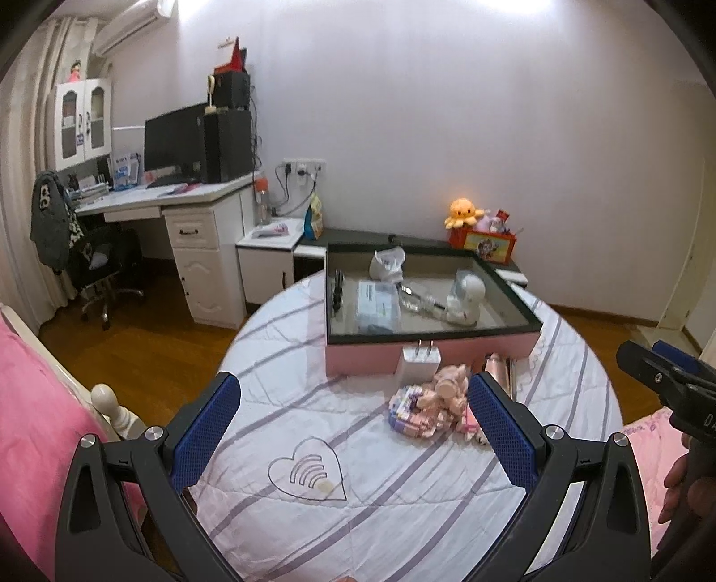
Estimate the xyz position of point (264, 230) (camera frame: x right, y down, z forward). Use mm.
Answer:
(-449, -330, 1353)

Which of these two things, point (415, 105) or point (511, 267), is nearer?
point (415, 105)

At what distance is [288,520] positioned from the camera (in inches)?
6.23

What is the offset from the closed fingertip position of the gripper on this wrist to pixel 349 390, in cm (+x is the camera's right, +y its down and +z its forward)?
(-0.2, 6.6, 14.9)

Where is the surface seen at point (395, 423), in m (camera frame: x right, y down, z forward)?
(0.041, 0.120, 0.234)

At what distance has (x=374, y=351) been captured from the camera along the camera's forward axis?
11.05 inches

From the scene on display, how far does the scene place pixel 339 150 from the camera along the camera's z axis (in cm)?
131.8

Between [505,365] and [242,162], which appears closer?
[505,365]

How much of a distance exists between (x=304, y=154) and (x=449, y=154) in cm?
77.6

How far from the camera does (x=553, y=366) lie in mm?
303

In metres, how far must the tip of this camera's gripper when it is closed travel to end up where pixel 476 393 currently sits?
0.060

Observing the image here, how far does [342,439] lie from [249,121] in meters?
1.503

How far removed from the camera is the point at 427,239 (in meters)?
1.497

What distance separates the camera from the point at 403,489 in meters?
0.185

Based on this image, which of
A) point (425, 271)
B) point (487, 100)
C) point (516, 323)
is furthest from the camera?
point (487, 100)

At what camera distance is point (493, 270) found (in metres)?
0.417

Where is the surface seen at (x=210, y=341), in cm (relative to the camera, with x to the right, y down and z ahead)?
(-72.9, 24.3, 128.2)

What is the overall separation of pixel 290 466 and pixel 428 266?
40.0 cm

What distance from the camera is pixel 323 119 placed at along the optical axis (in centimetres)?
123.2

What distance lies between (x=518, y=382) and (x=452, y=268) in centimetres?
26.0

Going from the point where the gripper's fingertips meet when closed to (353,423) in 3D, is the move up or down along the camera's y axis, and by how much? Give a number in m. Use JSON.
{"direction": "down", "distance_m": 0.088}

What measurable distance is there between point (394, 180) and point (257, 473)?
143.5 cm

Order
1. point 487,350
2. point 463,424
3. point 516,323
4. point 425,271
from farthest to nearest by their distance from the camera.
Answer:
point 425,271 → point 516,323 → point 487,350 → point 463,424

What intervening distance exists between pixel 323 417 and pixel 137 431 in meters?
0.534

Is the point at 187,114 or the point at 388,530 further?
the point at 187,114

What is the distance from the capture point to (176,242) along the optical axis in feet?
3.593

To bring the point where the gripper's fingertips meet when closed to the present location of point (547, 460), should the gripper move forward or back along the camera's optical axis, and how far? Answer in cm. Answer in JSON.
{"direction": "back", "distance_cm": 7.9}
